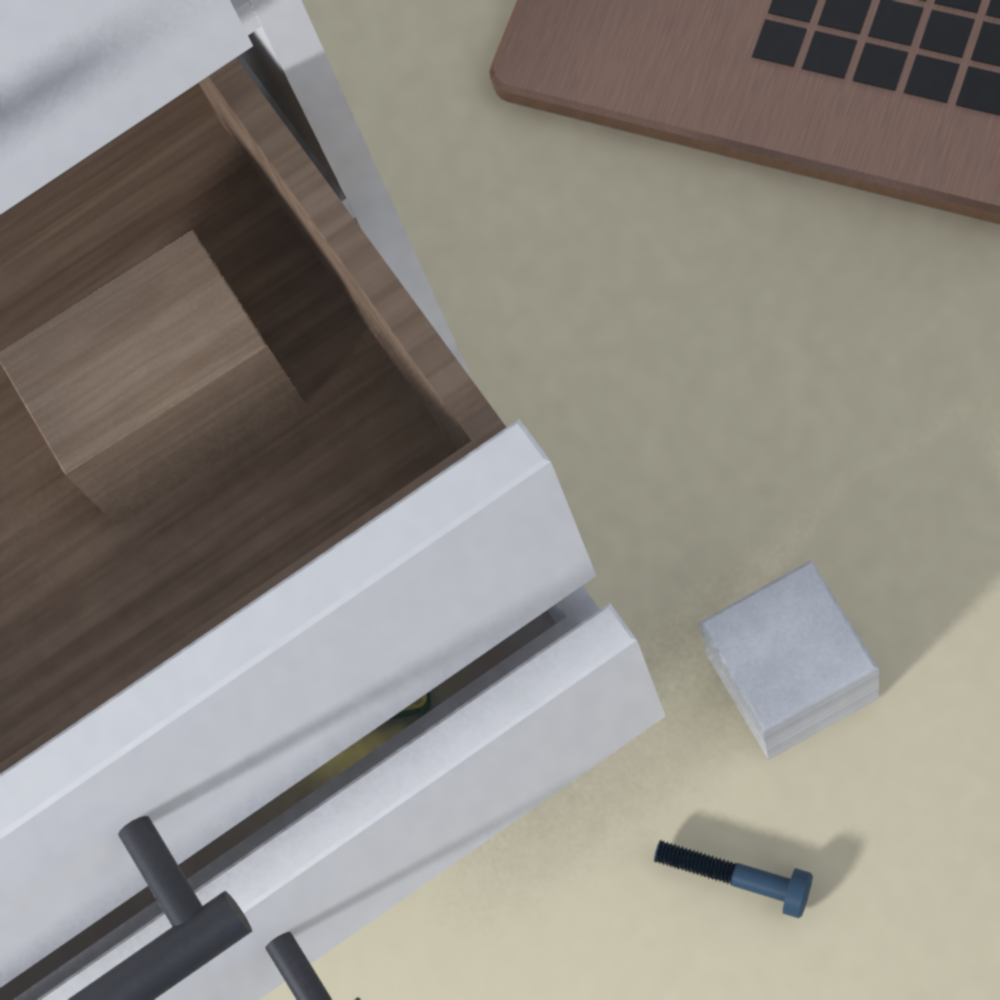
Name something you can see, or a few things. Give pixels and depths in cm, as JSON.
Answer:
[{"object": "bolt", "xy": [741, 876], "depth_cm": 69.7}]

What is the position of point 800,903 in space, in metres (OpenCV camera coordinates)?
(0.095, 0.128, 0.688)

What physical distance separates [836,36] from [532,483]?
1.271 feet

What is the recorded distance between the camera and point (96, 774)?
0.45m

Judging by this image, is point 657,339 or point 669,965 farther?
point 657,339

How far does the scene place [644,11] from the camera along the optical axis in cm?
80.6

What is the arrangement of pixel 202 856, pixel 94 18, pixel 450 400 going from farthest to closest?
pixel 202 856 → pixel 450 400 → pixel 94 18

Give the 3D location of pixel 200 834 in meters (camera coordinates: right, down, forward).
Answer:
(-0.071, 0.080, 0.515)

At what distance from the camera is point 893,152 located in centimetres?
77.1

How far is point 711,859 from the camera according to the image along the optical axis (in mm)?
702

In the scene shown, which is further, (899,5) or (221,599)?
(899,5)

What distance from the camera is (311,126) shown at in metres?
0.54

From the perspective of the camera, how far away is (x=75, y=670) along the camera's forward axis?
1.781 ft

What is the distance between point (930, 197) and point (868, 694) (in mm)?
183

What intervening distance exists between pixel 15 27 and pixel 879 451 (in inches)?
15.66

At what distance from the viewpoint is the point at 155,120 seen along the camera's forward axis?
57.1 cm

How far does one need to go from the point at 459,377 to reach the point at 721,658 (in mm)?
239

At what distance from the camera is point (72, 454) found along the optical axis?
51.9cm
